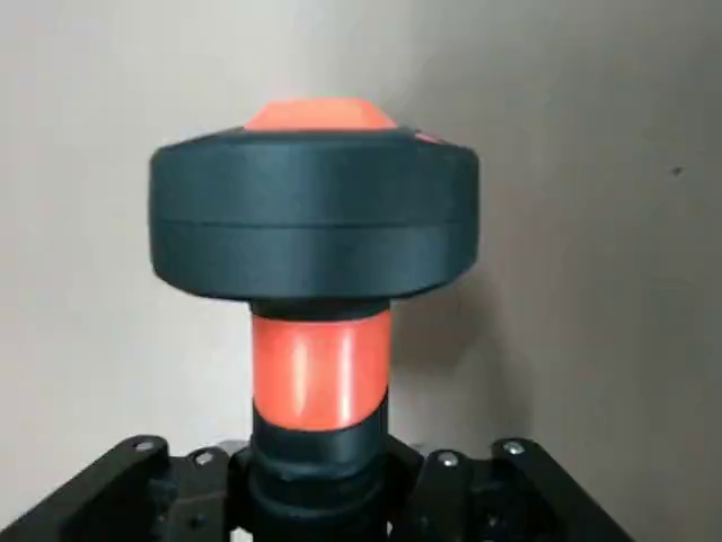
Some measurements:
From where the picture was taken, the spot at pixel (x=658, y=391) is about 24 centimetres away.
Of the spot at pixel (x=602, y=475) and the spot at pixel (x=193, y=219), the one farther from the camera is the spot at pixel (x=602, y=475).
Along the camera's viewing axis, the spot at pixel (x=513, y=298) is 24 centimetres out.
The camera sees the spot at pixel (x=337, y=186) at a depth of 7 centimetres.
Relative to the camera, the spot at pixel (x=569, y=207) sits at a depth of 23 centimetres.
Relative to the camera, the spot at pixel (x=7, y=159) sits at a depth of 25 centimetres.
